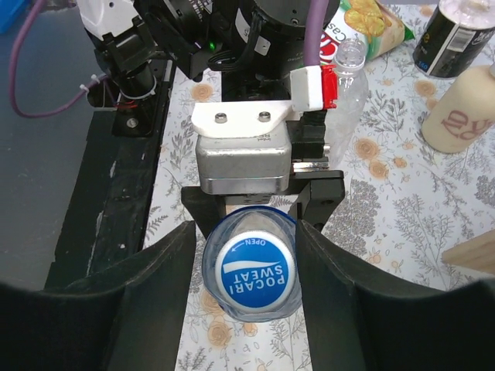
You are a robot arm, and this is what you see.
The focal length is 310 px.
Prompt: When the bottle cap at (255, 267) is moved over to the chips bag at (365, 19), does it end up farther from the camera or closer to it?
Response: Farther

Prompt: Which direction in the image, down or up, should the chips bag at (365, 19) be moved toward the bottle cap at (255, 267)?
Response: Down

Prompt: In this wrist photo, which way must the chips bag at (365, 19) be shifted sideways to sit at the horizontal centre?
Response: Left

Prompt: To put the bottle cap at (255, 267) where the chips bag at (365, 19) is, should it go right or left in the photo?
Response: Right

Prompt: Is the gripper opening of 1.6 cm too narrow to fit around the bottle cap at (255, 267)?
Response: Yes

